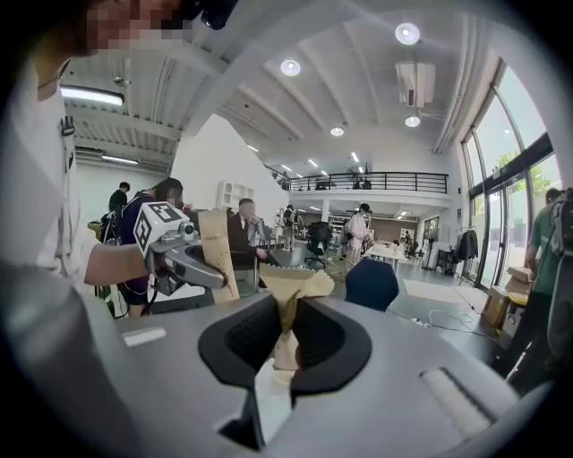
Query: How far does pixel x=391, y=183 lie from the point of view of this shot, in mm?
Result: 4859 mm
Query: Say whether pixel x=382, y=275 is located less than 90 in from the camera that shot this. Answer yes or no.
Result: Yes
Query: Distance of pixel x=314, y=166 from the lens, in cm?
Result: 752.4 cm
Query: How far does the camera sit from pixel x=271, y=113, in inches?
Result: 190.3 in
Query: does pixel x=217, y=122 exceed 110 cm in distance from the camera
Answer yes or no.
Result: Yes
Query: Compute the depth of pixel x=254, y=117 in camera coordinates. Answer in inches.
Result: 203.4 in
